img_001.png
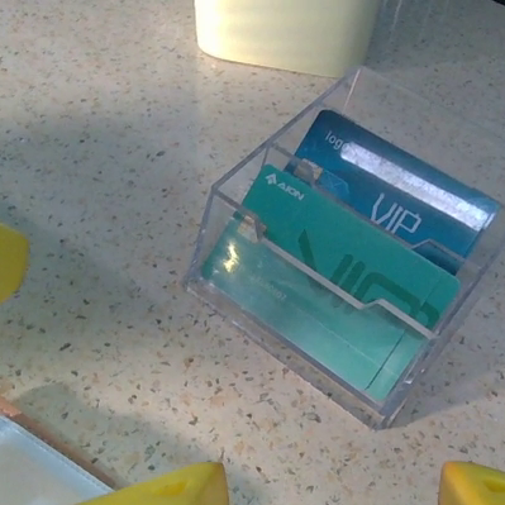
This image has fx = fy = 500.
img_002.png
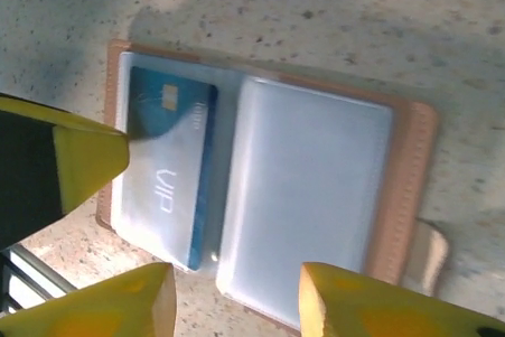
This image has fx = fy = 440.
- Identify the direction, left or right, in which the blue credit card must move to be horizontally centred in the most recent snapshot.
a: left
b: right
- b
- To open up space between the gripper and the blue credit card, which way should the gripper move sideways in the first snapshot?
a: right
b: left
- b
